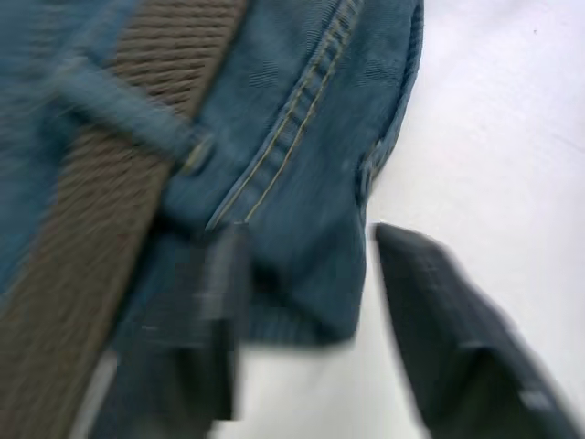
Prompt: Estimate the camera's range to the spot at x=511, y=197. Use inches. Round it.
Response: 7

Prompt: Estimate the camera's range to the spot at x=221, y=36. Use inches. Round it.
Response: 5

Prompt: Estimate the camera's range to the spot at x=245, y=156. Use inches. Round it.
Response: 5

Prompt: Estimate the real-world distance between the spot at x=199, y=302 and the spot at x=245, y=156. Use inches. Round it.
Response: 3

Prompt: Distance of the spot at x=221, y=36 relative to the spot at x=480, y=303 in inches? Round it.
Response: 5

